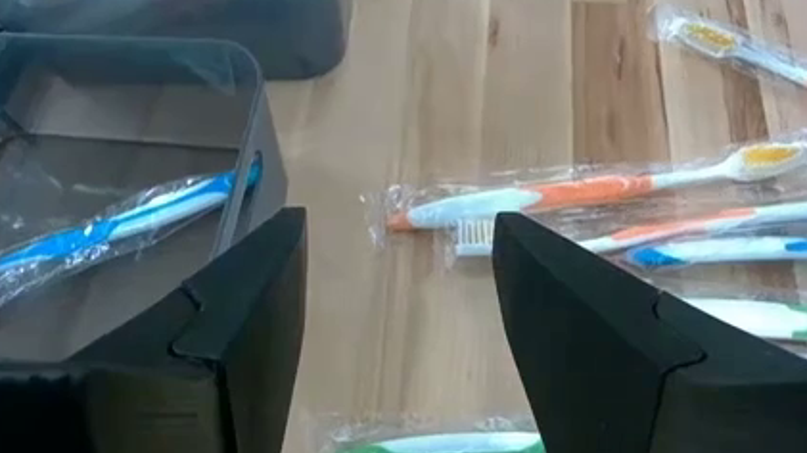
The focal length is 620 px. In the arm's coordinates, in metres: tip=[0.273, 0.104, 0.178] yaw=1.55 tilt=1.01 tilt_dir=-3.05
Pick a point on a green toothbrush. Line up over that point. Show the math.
Green toothbrush: pixel (468, 452)
Going straight down, the gripper lands at: (459, 443)
Gap right in the image ≈ 0.003 m
Gap up in the image ≈ -0.003 m
Image right, in the arm's axes = (cos(yaw), sin(yaw)) = (cos(1.55), sin(1.55)) = (0.021, 1.000)
Image up, in the arm's axes = (-sin(yaw), cos(yaw)) = (-1.000, 0.021)
Move = gap right × image right + gap up × image up = 0.003 × (0.021, 1.000) + (-0.003) × (-1.000, 0.021) = (0.003, 0.003) m
Goal = tip + move = (0.273, 0.104) + (0.003, 0.003) = (0.276, 0.107) m
Distance to move = √(0.003² + 0.003²) = 0.004 m
Lined up before the move (within 0.02 m)? 0.004 < 0.02, so yes
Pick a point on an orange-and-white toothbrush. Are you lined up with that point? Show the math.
Orange-and-white toothbrush: pixel (758, 162)
Going straight down, the gripper lands at: (459, 443)
Gap right in the image ≈ 0.142 m
Gap up in the image ≈ 0.106 m
Image right, in the arm's axes = (cos(yaw), sin(yaw)) = (cos(1.55), sin(1.55)) = (0.021, 1.000)
Image up, in the arm's axes = (-sin(yaw), cos(yaw)) = (-1.000, 0.021)
Move = gap right × image right + gap up × image up = 0.142 × (0.021, 1.000) + 0.106 × (-1.000, 0.021) = (-0.103, 0.144) m
Goal = tip + move = (0.273, 0.104) + (-0.103, 0.144) = (0.170, 0.248) m
Distance to move = √((-0.103)² + 0.144²) = 0.177 m
Lined up (within 0.02 m)? 0.177 ≥ 0.02, so no
